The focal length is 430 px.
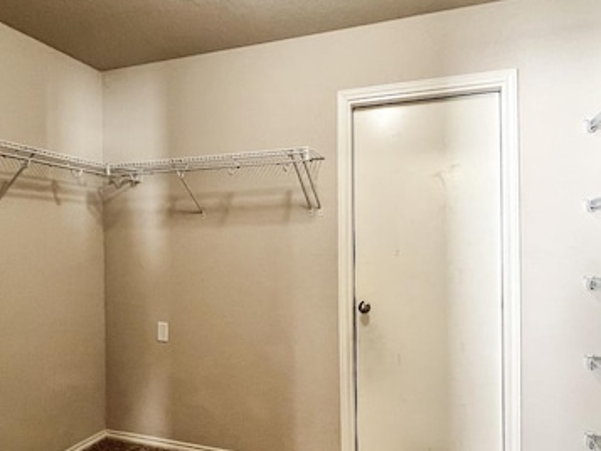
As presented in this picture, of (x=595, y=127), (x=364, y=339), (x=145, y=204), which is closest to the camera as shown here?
(x=595, y=127)

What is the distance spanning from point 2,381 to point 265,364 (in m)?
1.32

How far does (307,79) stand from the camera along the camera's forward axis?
2370mm

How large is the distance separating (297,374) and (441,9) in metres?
2.00

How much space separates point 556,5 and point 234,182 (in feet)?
5.82

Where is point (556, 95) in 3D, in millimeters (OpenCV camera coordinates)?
(1153, -583, 1976)

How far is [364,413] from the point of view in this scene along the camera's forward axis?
2.24m

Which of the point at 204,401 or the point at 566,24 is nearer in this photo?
the point at 566,24

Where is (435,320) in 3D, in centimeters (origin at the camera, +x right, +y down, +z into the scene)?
(68, 48, 214)

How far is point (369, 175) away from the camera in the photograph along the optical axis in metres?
2.28

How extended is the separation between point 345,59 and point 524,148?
1.00 meters

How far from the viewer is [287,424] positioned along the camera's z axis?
91.1 inches

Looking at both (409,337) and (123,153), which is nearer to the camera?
(409,337)

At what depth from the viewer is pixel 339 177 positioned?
227 centimetres

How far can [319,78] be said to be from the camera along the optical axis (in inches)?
92.4

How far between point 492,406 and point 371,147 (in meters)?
1.42

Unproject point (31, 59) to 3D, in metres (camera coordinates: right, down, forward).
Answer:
(-1.46, -0.89, 2.36)

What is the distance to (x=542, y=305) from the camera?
1.95 meters

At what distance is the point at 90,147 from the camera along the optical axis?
107 inches

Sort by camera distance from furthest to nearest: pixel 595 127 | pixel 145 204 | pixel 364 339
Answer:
pixel 145 204 > pixel 364 339 > pixel 595 127

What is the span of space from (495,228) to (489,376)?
0.72m

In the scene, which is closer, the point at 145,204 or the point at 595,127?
the point at 595,127

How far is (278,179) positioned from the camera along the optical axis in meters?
2.40
